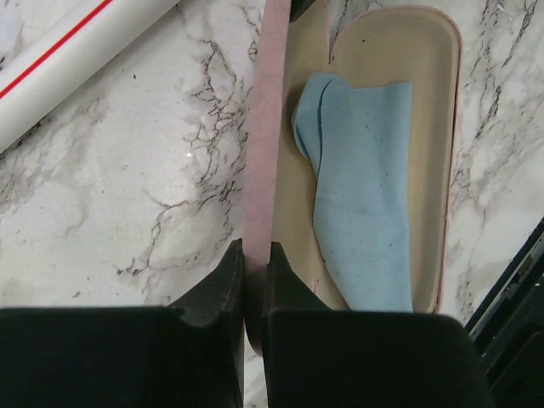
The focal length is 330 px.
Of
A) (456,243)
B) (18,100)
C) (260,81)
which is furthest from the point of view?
(456,243)

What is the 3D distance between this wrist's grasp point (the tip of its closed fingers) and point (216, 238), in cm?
6.2

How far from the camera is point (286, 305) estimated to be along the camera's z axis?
0.08m

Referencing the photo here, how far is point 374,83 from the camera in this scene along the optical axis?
17.1 cm

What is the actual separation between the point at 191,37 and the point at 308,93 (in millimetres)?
73

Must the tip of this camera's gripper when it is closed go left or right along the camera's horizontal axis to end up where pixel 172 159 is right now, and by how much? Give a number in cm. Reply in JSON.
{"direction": "left", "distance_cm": 5.3}

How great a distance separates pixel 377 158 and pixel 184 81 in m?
0.11

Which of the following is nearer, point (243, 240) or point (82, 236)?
point (243, 240)

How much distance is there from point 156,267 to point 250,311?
0.381ft

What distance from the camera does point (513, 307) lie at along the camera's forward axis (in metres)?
0.22

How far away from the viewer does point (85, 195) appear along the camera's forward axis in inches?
7.71

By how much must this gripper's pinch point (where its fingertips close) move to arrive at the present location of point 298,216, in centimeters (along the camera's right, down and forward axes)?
(1.8, -1.5, 1.2)

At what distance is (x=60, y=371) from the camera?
29mm

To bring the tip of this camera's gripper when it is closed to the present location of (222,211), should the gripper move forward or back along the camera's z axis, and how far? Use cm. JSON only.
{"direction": "forward", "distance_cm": 5.1}

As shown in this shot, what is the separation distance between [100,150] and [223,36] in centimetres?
9.4

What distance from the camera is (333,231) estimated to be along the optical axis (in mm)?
165

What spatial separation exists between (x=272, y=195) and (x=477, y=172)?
149 millimetres

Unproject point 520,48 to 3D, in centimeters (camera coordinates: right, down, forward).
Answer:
(13.5, -8.8, 18.1)

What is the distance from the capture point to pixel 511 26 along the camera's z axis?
0.18 metres

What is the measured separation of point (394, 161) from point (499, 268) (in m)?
0.12

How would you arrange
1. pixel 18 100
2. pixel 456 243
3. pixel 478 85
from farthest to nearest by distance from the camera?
pixel 456 243 → pixel 478 85 → pixel 18 100

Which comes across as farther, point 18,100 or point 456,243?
point 456,243

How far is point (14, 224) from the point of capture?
0.20 metres

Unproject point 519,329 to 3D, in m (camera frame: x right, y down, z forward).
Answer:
(0.168, 0.083, 0.226)

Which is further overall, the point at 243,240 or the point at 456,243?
the point at 456,243

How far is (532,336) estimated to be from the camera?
0.22m

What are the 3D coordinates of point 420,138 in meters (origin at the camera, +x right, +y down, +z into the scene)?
(0.076, -0.036, 0.174)
